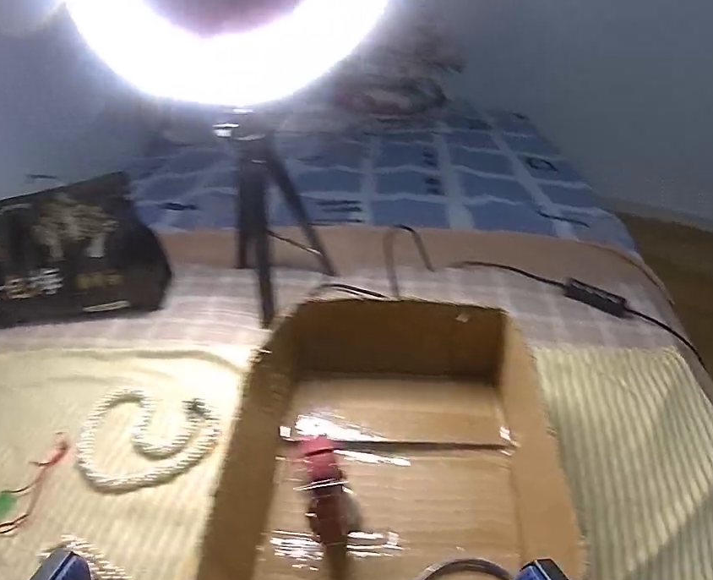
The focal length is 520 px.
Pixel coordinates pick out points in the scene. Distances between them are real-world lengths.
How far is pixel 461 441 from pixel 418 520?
0.072 m

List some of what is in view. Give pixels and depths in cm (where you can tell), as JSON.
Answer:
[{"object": "shallow cardboard box", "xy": [539, 444], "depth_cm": 28.2}, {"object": "black printed bag", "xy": [66, 258], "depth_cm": 48.7}, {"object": "long pearl necklace", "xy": [142, 444]}, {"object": "black tripod", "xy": [260, 224], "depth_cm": 48.0}, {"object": "blurred red bracelet", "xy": [328, 486]}, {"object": "shorter pearl strand", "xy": [104, 579]}]

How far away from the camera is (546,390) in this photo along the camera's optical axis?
386 mm

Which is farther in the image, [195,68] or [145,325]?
[145,325]

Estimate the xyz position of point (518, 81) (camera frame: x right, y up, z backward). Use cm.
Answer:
(52.9, 69.6, -155.1)

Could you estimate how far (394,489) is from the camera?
0.305 metres

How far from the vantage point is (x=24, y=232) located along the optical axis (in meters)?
0.472

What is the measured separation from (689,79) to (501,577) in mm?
1842

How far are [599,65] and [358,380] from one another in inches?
62.61

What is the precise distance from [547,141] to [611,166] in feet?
2.009

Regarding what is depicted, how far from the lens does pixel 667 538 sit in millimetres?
261

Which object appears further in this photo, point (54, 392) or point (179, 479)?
point (54, 392)

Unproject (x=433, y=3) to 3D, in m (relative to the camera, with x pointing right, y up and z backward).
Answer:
(0.259, 0.908, -1.447)

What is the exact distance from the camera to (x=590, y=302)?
1.659ft

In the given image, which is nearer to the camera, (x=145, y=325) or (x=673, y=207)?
(x=145, y=325)

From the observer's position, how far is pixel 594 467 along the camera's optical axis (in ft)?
1.038

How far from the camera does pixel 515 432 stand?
0.324 meters

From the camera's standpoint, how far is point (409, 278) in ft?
1.793
